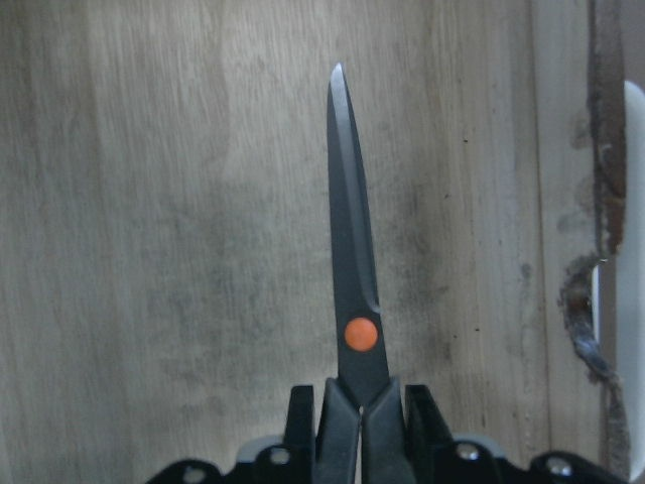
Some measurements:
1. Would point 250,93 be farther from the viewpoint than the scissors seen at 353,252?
yes
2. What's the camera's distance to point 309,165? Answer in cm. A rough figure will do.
20
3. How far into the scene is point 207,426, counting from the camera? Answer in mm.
203
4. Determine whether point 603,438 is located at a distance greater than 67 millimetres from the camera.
yes
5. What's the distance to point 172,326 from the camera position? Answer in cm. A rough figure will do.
20
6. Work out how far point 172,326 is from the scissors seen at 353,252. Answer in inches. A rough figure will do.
4
